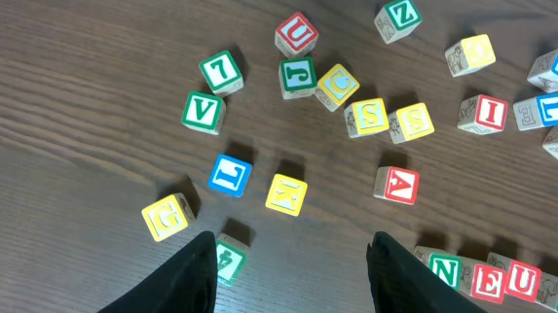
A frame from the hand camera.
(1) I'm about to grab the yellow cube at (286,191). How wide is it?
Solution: About 29 millimeters
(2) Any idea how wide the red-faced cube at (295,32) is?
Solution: About 38 millimeters
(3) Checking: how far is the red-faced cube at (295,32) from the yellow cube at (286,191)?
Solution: About 146 millimeters
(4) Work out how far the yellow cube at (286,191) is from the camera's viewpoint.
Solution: About 274 millimeters
